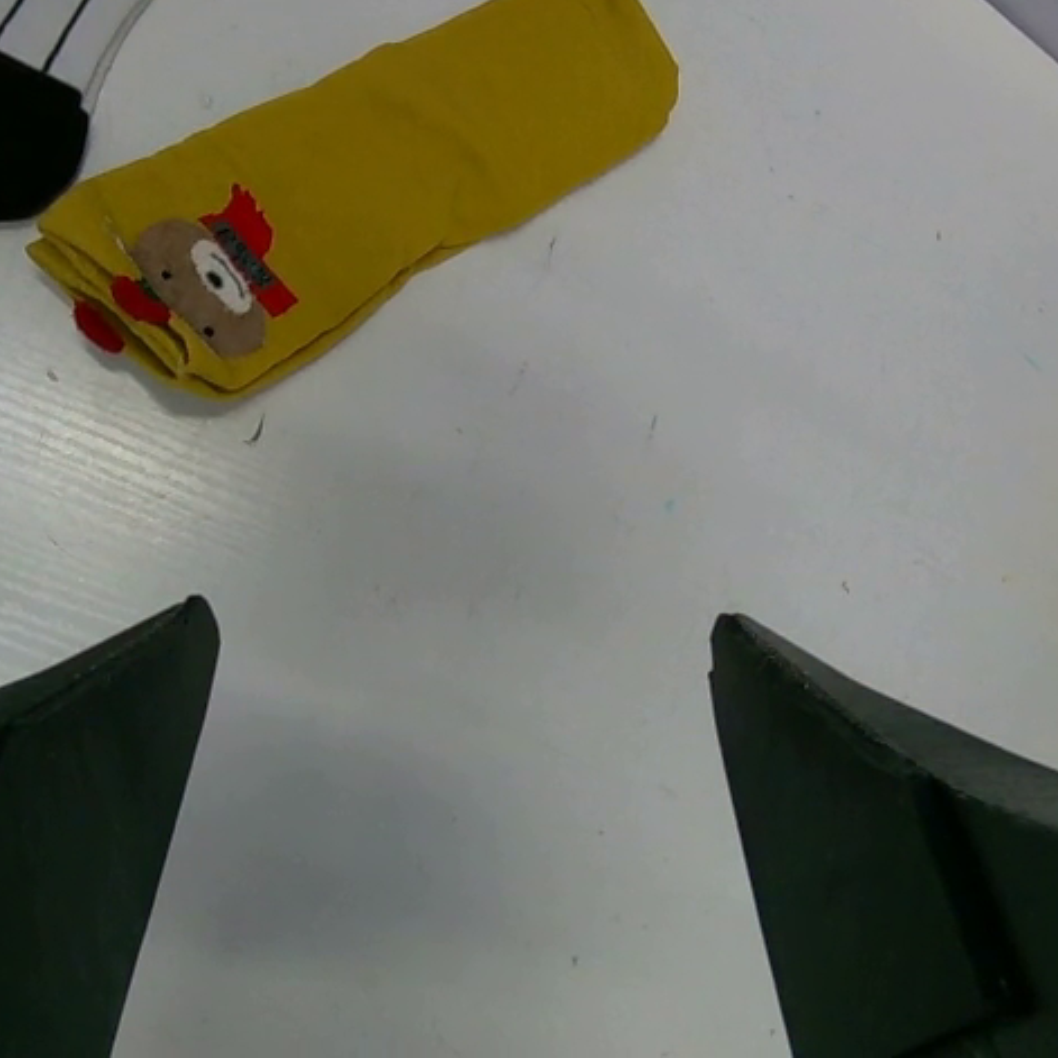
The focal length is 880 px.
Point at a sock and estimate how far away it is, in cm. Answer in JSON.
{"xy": [221, 259], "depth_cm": 30.7}
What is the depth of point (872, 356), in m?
0.432
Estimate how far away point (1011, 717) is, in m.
0.452
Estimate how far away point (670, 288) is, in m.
0.390
